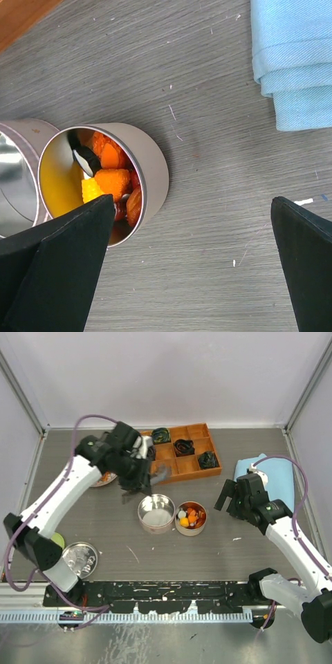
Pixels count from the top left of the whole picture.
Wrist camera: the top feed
How far off are the gripper fingertips from the food @ (109, 181)?
Approximately 13.7 cm

